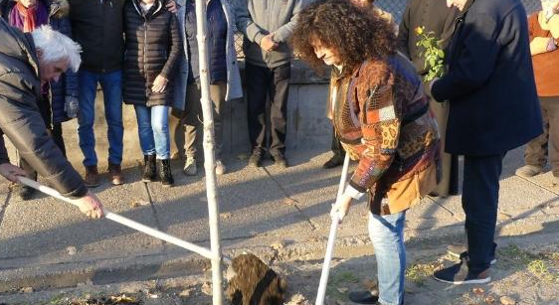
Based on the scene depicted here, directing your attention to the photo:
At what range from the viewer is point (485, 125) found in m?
3.99

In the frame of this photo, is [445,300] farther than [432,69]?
No

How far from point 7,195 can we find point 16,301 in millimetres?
1888

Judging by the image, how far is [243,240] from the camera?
4.84 metres

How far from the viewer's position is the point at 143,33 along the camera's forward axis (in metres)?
5.59

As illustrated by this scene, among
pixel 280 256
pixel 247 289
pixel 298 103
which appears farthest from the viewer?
pixel 298 103

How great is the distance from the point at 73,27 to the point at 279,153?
2258mm

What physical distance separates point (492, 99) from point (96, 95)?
3773 millimetres

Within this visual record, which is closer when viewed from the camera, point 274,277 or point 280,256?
point 274,277

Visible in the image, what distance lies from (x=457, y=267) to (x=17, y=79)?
9.61 feet

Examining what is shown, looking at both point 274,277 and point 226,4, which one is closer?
point 274,277

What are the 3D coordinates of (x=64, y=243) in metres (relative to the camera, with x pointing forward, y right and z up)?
(4.68, -1.57, -0.67)

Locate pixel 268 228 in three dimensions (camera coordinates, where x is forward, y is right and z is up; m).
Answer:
(5.05, -0.09, -0.59)

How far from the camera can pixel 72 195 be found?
10.8ft

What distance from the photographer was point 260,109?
640 centimetres

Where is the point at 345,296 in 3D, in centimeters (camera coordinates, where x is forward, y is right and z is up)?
(408, 41, -90)

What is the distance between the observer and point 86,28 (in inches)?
216

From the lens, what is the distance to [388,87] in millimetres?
3001

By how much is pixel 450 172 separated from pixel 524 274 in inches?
55.0

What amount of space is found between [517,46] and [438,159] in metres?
0.96

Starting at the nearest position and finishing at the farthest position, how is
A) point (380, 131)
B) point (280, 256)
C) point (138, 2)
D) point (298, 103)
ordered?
point (380, 131) < point (280, 256) < point (138, 2) < point (298, 103)

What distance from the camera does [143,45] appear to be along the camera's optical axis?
221 inches

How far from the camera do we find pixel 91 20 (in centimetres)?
546
